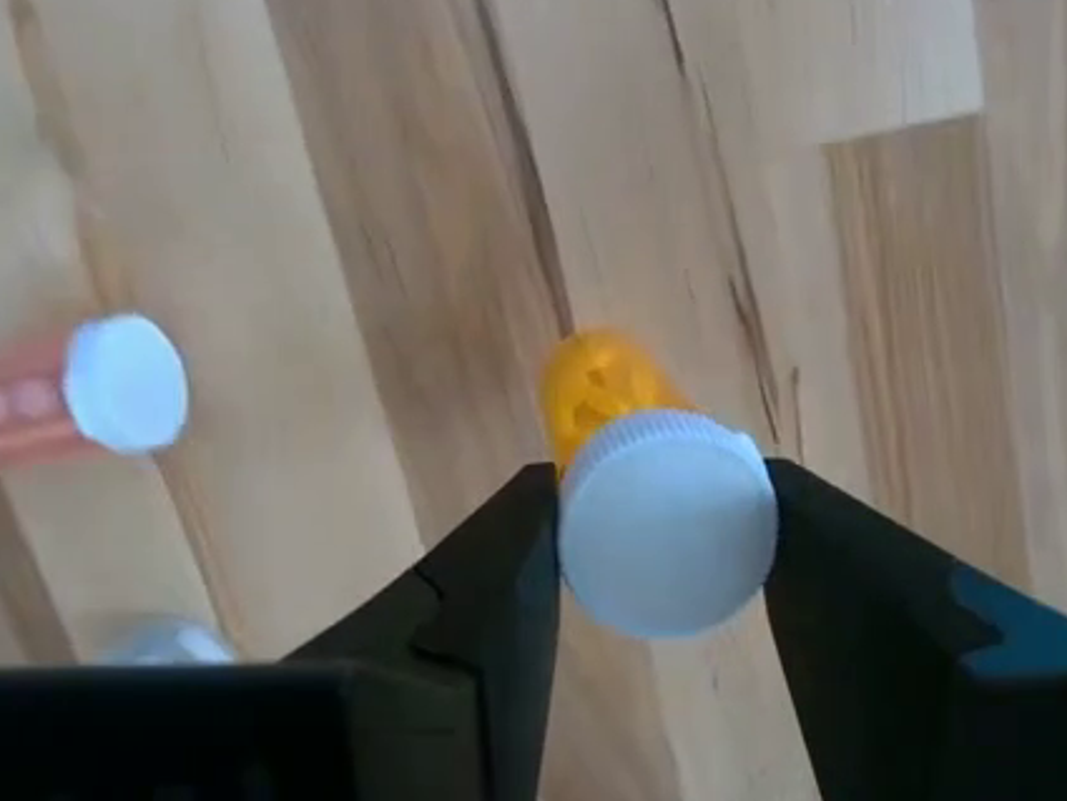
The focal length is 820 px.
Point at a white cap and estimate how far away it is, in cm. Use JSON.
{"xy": [666, 493], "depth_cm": 9.2}
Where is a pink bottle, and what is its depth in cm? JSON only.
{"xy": [81, 392], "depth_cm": 14.8}
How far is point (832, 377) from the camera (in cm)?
17.5
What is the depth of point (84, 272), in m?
0.170
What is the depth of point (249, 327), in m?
0.172
